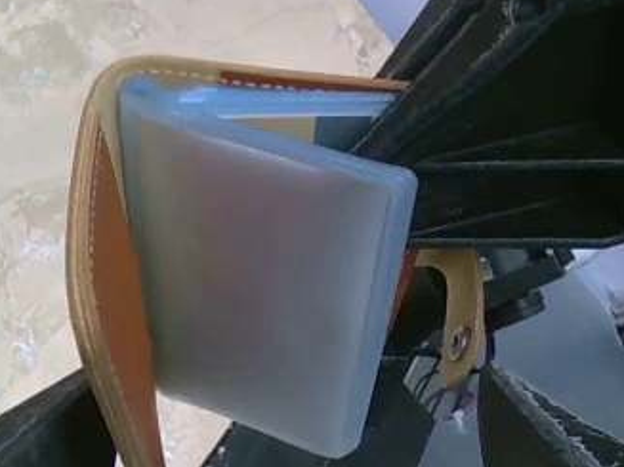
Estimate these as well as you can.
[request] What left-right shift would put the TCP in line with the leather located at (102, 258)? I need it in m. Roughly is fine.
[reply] 0.03 meters to the left
